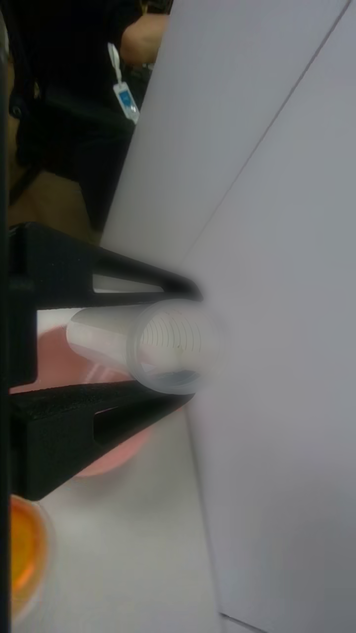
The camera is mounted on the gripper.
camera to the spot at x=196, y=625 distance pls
30.5 cm.
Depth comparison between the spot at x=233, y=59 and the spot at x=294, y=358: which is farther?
The spot at x=233, y=59.
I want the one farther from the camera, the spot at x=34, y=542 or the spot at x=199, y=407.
The spot at x=199, y=407.
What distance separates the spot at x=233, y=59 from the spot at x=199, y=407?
39.4 cm.
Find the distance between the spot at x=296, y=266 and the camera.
25.6 cm.
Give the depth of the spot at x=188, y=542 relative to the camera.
33.8 cm.
